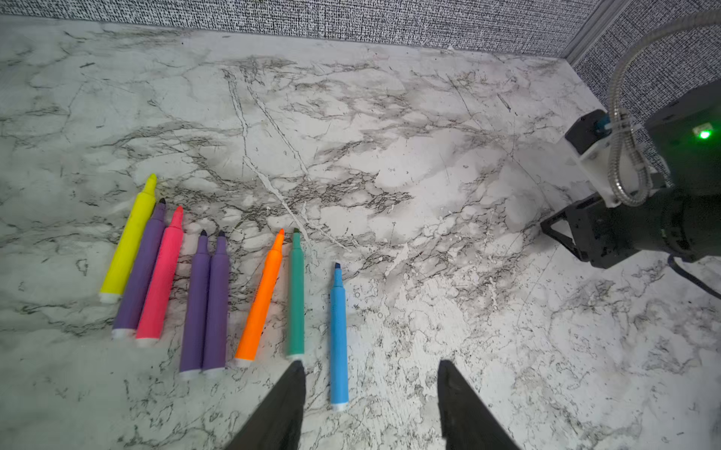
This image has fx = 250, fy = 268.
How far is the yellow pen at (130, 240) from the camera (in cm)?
21.9
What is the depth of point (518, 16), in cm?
55.1
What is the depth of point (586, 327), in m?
0.310
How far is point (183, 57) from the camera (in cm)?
34.9
